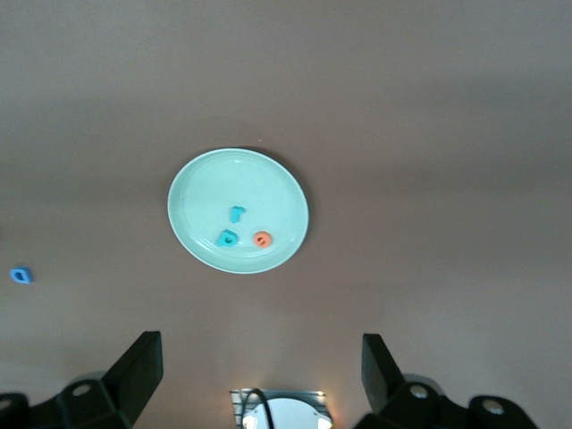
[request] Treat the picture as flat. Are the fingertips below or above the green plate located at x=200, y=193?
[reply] Below
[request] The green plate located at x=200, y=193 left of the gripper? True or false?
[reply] True
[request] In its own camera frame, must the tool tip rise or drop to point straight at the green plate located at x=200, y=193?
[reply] up
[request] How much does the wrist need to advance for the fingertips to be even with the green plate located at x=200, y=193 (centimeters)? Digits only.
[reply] 33.8
